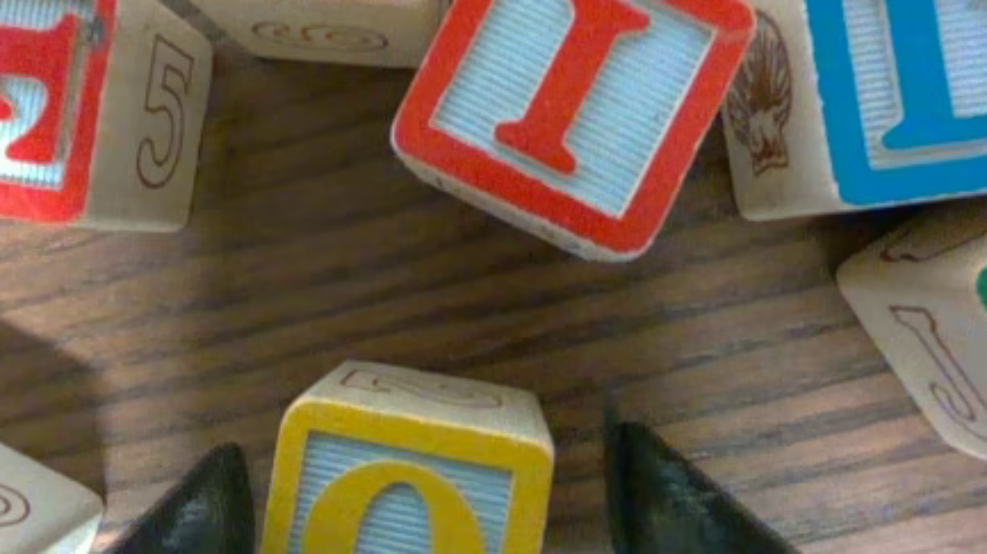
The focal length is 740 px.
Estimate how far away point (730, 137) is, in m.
0.103
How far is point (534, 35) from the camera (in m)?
0.079
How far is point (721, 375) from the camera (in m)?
0.105
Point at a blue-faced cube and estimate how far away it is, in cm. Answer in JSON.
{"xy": [933, 87], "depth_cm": 7.5}
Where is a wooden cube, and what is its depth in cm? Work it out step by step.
Pixel: (411, 466)
Edge pixels: (270, 496), (538, 542)
Apparent size = √((538 - 270)² + (542 - 496)²) = 272 px
True size ≈ 2.9 cm
Depth = focal length × true size / apparent size = 740 × 2.9 / 272 = 7.9 cm
